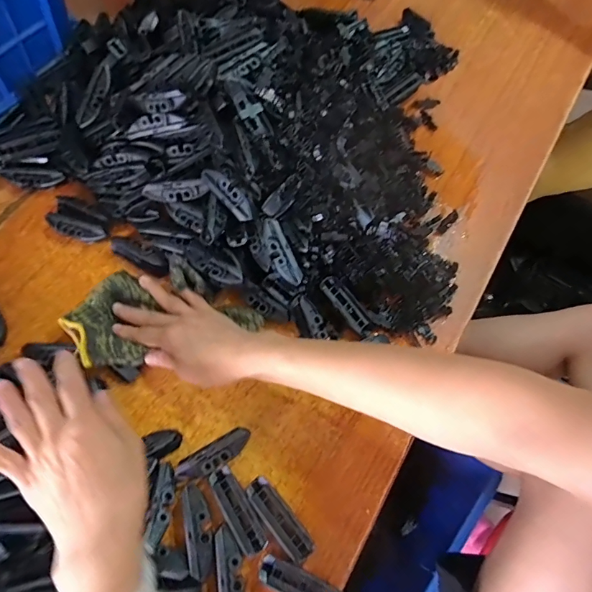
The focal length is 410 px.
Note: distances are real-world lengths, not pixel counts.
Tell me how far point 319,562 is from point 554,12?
84.3cm

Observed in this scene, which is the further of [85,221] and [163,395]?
[85,221]

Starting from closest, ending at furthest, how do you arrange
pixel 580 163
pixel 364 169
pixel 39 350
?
pixel 39 350 → pixel 364 169 → pixel 580 163

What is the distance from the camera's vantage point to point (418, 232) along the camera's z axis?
471mm

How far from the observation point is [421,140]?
53.6cm

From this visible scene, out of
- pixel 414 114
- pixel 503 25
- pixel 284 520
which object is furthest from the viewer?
pixel 503 25

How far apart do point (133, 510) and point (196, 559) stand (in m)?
0.095

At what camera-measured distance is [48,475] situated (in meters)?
0.274

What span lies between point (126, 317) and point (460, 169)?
43.4 centimetres

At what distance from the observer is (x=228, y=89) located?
445 millimetres

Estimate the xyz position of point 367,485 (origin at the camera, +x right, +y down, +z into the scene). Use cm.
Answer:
(6.5, 17.1, 37.3)

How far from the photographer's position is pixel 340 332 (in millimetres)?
431

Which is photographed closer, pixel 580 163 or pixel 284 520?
pixel 284 520

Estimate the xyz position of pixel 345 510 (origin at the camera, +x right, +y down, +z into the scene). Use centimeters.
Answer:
(4.4, 19.0, 36.6)

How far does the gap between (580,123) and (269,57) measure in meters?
0.620

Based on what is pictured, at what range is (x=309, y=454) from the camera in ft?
1.259

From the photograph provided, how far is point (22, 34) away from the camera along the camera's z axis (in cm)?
49.7

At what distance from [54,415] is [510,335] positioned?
0.529 meters

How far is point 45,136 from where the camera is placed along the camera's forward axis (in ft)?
1.592

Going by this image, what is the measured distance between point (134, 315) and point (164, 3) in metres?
0.457

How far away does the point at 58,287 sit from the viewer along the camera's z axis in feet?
1.463

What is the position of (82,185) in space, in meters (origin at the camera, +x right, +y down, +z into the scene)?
(-0.253, -0.131, 0.491)

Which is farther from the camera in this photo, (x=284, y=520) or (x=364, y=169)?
(x=364, y=169)
